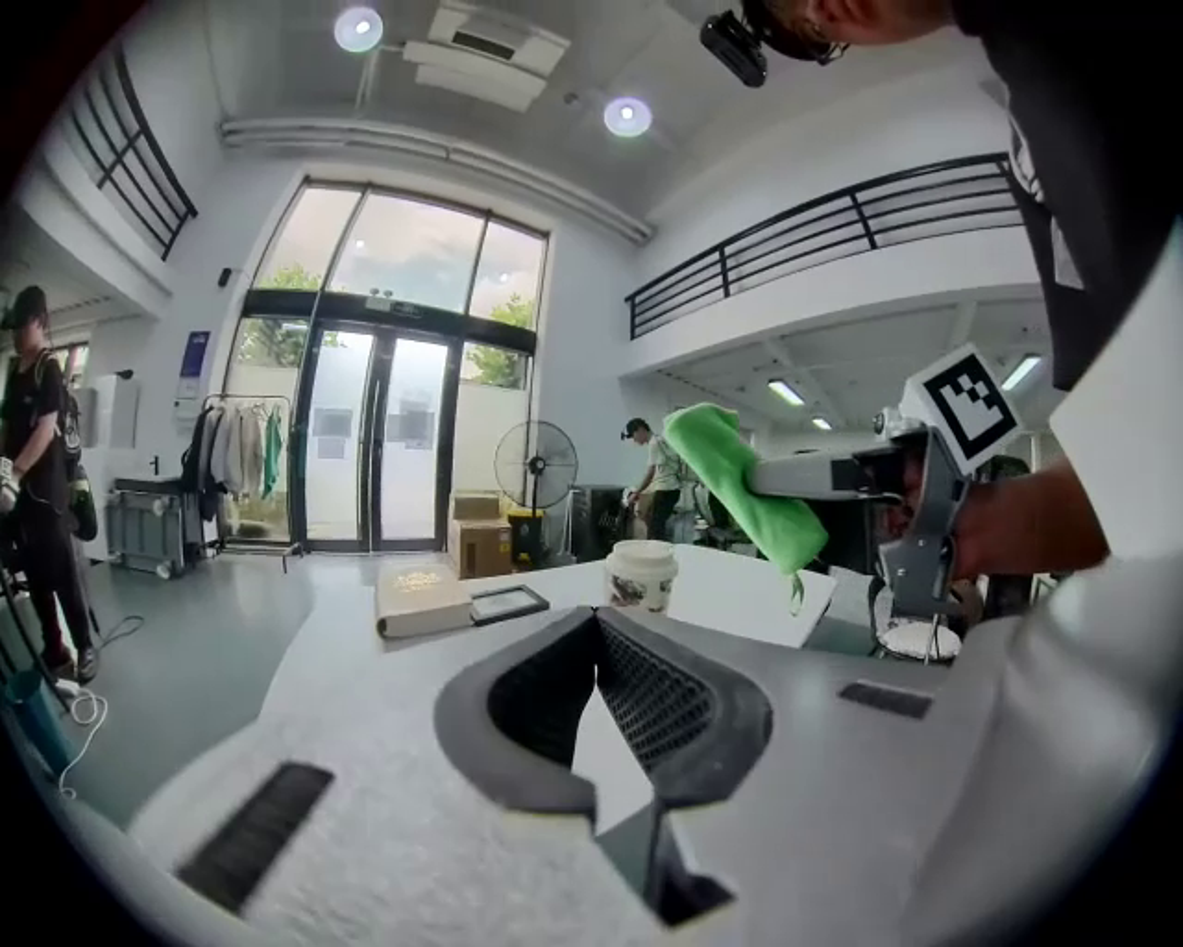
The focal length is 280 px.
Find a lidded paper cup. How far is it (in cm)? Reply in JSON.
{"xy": [640, 574], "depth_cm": 30.0}
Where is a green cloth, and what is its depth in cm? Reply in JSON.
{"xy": [743, 487], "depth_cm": 18.8}
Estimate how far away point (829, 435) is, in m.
4.803
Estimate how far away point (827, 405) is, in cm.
418.6
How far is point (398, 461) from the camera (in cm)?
263.3
